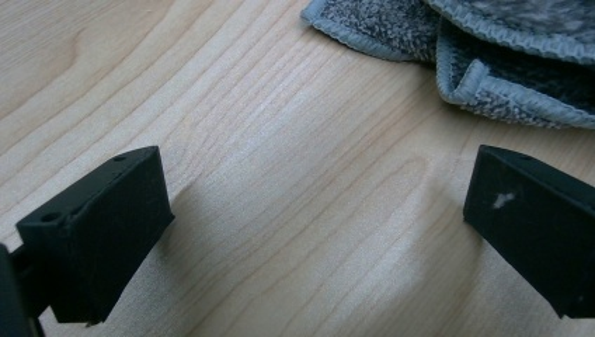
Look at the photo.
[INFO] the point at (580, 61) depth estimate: 8.4 cm
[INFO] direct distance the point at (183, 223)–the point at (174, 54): 6.8 cm
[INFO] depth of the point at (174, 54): 12.0 cm
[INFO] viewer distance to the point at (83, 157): 10.5 cm
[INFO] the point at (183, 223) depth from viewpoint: 9.7 cm
